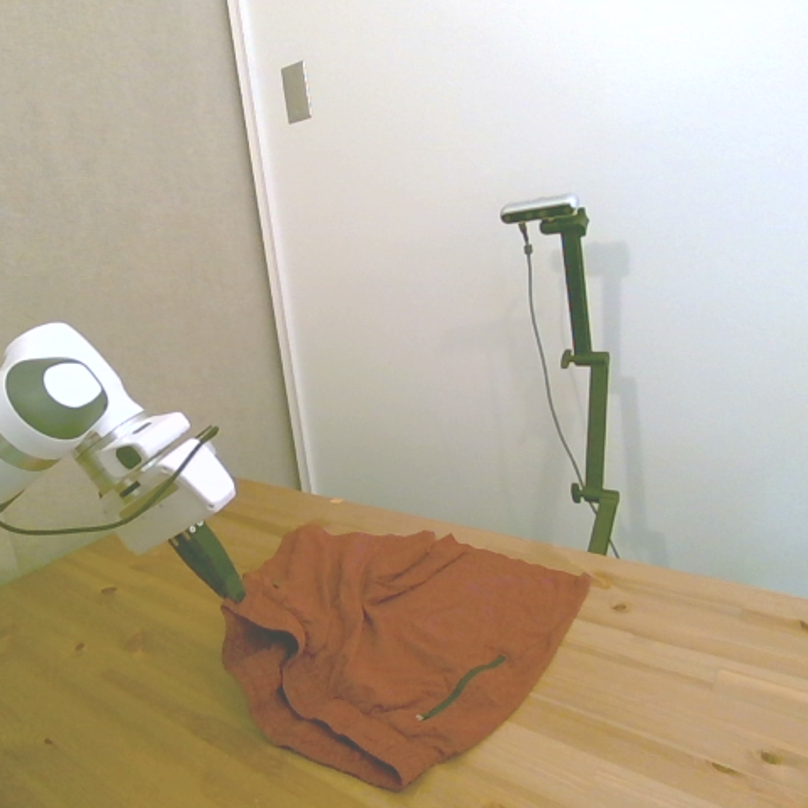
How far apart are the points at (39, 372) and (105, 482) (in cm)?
14.1
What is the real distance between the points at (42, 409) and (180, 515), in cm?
17.7
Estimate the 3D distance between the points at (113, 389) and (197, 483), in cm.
14.1
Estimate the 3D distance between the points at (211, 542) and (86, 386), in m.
0.211
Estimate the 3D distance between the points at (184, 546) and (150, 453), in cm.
13.5
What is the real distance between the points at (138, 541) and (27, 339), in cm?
25.1
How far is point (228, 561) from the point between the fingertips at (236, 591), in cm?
3.6
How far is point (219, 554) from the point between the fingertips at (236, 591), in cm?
4.8
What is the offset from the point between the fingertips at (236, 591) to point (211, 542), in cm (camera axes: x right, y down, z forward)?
-2.4, -5.7, -1.7
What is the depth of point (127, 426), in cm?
67.3
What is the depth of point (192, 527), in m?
0.693
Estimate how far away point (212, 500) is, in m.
0.637
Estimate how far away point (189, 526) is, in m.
0.692
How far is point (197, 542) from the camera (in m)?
0.697
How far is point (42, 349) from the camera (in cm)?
64.2
